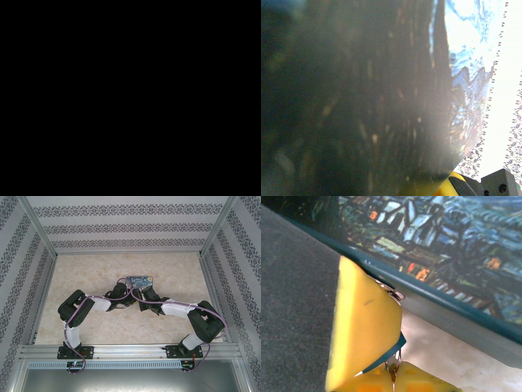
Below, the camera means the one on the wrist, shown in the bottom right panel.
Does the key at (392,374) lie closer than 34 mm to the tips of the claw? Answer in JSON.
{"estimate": true}

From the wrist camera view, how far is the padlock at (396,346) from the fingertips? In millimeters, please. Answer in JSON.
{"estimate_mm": 25}

